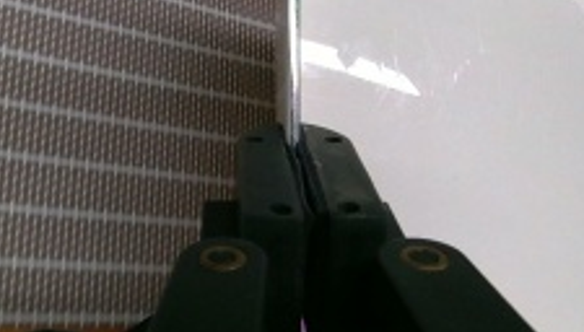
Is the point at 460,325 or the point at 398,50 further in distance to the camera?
the point at 398,50

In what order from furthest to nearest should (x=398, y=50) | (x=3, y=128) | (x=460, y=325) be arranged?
1. (x=398, y=50)
2. (x=3, y=128)
3. (x=460, y=325)

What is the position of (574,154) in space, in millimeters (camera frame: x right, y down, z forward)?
(87, -3, 181)

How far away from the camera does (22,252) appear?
12.8 cm

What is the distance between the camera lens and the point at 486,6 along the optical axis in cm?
17.5

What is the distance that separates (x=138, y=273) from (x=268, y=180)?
0.231 ft

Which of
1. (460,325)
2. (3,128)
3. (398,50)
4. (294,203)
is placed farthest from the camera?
(398,50)

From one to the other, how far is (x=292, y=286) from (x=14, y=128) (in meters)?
0.088

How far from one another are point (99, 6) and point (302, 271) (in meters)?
0.103

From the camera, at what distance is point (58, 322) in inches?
5.14

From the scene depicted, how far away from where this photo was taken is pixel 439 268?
73 mm

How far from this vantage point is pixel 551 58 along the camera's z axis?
7.17 inches

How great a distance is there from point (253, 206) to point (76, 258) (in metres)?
0.074

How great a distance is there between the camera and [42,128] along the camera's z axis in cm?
13.5

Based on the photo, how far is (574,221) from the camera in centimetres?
17.7

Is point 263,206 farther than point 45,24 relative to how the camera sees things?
No

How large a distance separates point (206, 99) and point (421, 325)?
0.112m

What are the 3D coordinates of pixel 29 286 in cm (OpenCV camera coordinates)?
(-6.2, 2.9, 12.8)

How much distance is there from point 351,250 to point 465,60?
10.9 centimetres

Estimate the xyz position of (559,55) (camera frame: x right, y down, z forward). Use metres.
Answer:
(0.084, -0.035, 0.183)

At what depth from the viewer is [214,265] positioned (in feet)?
0.237

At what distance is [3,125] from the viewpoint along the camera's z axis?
13.0 centimetres

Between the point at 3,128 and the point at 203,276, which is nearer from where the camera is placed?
the point at 203,276
